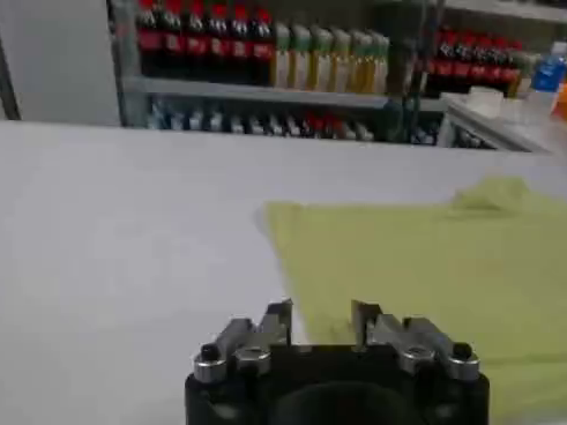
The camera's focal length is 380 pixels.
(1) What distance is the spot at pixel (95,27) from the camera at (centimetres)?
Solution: 169 cm.
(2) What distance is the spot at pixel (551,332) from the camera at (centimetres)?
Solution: 31 cm.
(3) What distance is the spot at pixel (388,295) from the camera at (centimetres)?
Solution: 34 cm.
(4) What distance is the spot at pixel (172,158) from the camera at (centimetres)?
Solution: 58 cm.
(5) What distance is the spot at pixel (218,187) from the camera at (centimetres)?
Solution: 51 cm.
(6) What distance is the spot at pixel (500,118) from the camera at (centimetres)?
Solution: 106 cm.
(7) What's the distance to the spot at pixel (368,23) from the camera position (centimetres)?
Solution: 158 cm.
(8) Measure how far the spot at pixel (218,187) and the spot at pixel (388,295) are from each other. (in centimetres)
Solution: 27 cm.
